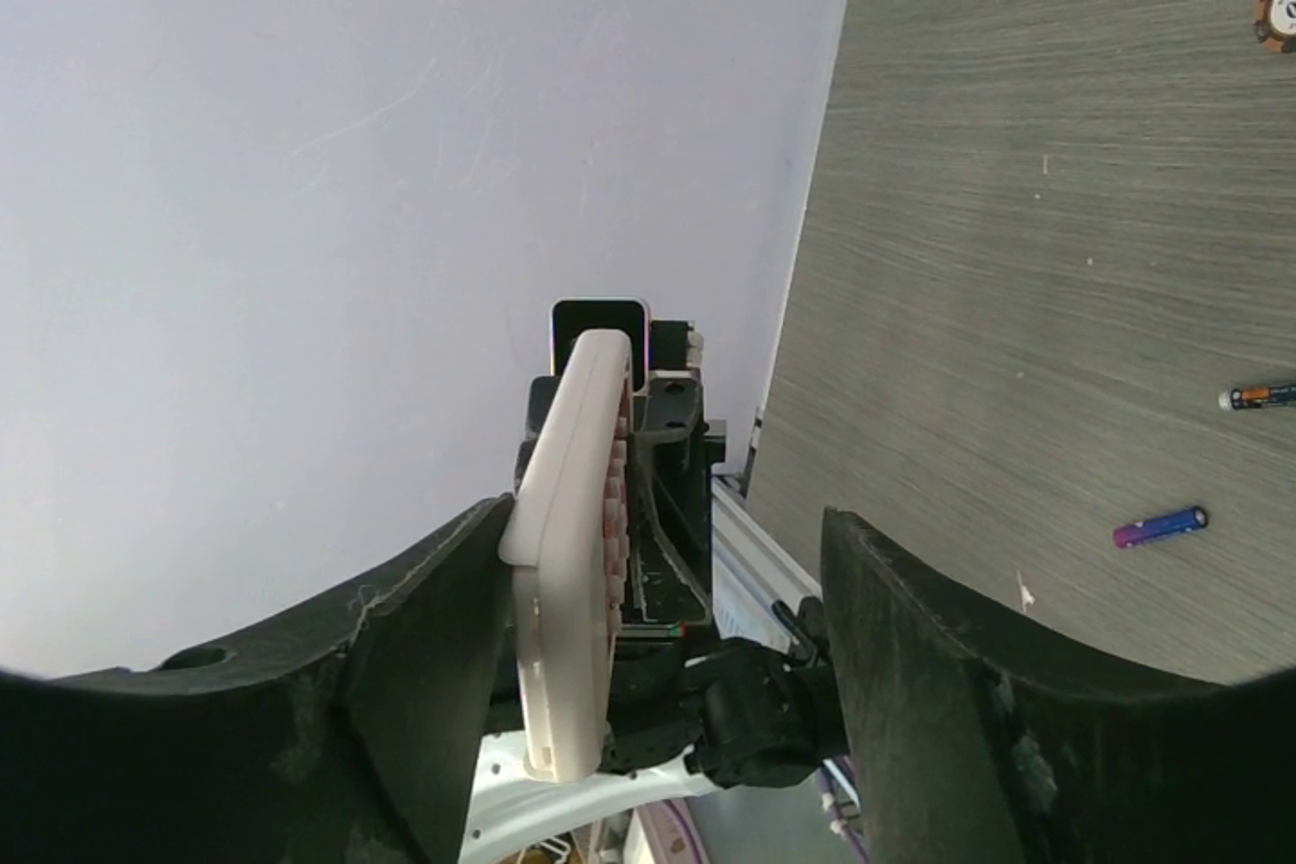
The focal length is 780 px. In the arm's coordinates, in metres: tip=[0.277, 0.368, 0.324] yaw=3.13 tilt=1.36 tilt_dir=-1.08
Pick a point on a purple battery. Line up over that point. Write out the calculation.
Purple battery: pixel (1188, 521)
Where the gripper would land: (665, 522)
Error right in the image: about -0.093 m (measured in the arm's xy plane; from this camera angle, the point appears right of the landing spot)
Error up in the image: about 0.009 m
Image right, in the arm's axes = (cos(yaw), sin(yaw)) = (cos(3.13), sin(3.13)) = (-1.000, 0.012)
Image up, in the arm's axes = (-sin(yaw), cos(yaw)) = (-0.012, -1.000)
Move = error right * image right + error up * image up = -0.093 * (-1.000, 0.012) + 0.009 * (-0.012, -1.000) = (0.093, -0.010) m
New position = tip + move = (0.277, 0.368) + (0.093, -0.010) = (0.370, 0.358) m
Length of the move = sqrt(0.093^2 + (-0.010)^2) = 0.094 m
Already lined up (within 0.02 m)? 0.094 >= 0.02, so no
